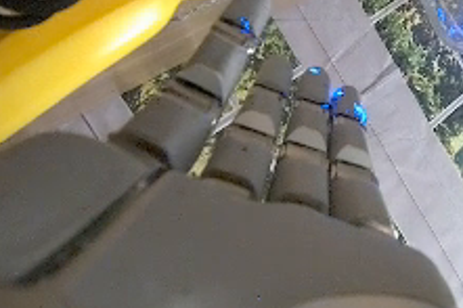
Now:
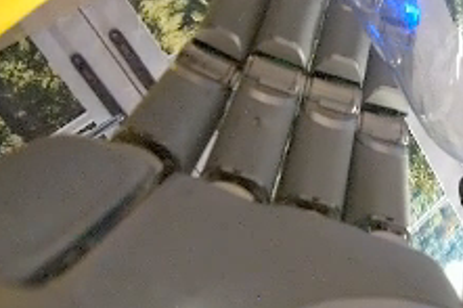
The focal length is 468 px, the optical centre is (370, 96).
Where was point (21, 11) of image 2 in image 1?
[69, 88]
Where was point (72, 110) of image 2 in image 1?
hidden
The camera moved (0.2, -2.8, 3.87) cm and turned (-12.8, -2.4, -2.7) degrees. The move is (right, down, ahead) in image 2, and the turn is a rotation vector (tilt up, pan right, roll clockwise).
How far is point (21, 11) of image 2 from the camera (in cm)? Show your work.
Same point in image 1: (69, 88)
Lens distortion: small, but non-square pixels can throw off triangulation
Depth by eye ≈ 18.0 cm
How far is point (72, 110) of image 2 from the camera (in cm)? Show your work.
Same point in image 1: hidden, so can't triangulate
Depth by eye ≈ 51.8 cm
